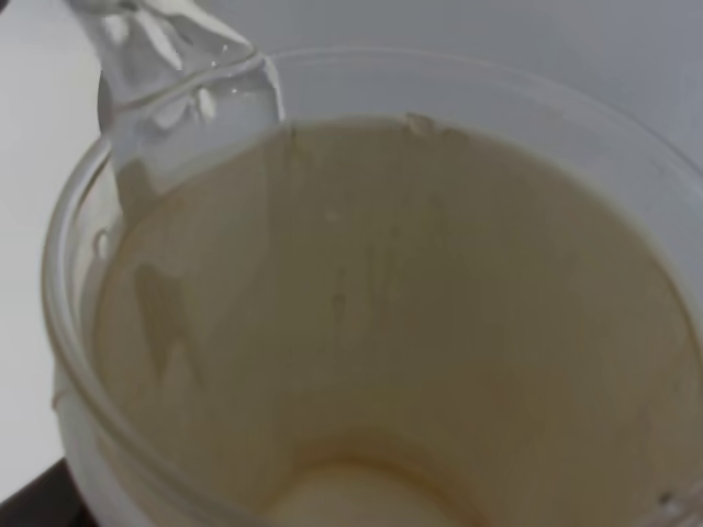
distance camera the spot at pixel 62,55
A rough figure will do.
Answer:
It's roughly 10 in from the lens.
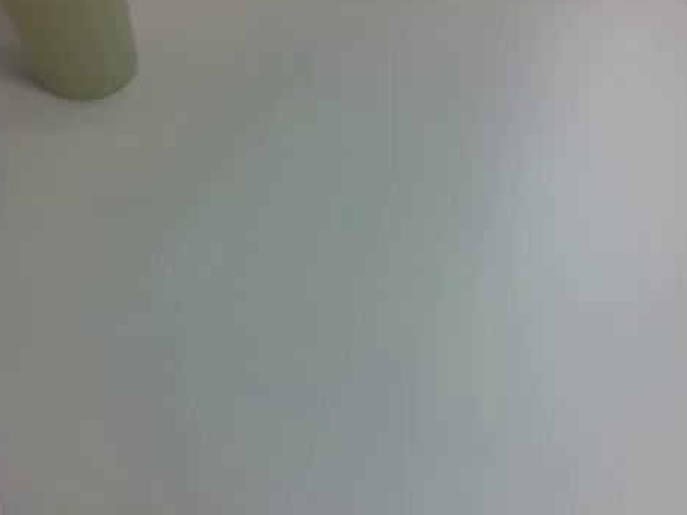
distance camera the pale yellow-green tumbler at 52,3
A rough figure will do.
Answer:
It's roughly 17 in from the lens.
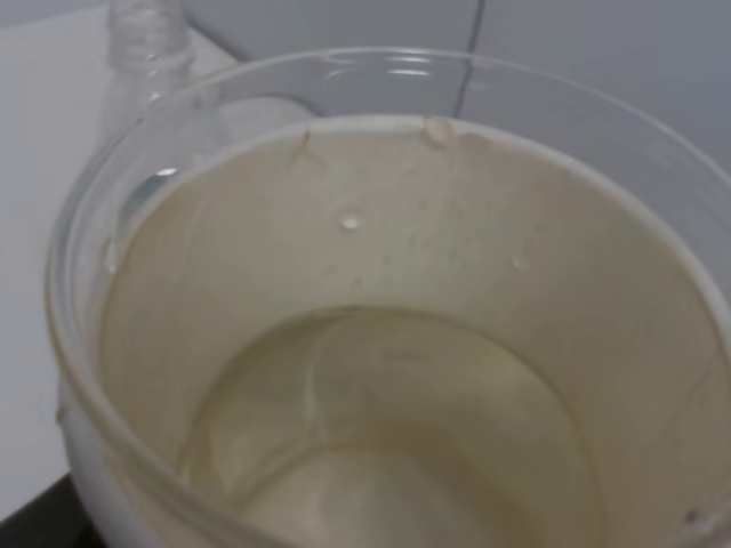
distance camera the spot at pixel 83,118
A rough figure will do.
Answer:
It's roughly 21 in from the lens.
